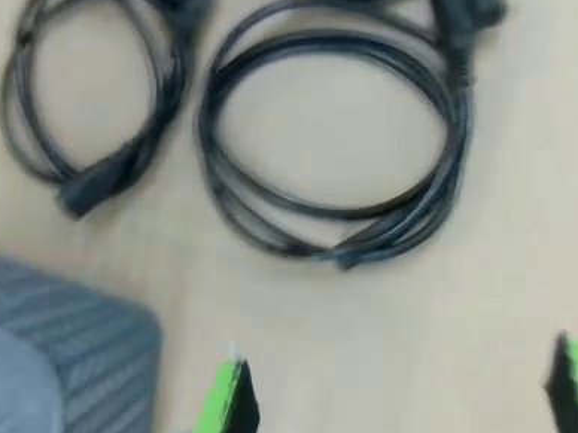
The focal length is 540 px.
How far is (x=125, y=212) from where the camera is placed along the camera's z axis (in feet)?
1.155

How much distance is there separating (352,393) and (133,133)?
22.1cm

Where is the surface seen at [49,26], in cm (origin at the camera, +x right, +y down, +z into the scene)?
(-17.9, -14.3, 36.1)

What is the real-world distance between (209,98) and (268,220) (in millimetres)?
83

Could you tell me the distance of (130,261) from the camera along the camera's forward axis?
0.353m

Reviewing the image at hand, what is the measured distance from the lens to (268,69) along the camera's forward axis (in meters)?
0.323

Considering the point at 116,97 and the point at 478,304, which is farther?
the point at 116,97

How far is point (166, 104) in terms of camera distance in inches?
12.73

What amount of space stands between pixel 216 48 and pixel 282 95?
55 mm

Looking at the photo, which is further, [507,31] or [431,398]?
[431,398]

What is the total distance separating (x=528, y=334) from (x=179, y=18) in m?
0.284

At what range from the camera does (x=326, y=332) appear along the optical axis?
1.065 ft

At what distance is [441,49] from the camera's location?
0.954 ft

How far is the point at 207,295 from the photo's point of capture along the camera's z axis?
342 millimetres

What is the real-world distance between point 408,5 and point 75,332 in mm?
268

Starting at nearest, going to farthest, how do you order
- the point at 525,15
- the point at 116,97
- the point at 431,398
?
1. the point at 525,15
2. the point at 431,398
3. the point at 116,97

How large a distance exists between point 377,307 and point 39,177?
252 millimetres

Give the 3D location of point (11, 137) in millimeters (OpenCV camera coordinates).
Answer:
(-209, -59, 368)

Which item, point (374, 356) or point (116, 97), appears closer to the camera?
point (374, 356)

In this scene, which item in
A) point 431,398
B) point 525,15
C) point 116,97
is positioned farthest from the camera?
point 116,97

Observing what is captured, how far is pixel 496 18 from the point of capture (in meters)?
0.267

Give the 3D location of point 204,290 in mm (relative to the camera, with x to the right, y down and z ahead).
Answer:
(-54, 48, 342)

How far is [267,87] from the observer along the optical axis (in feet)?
1.064
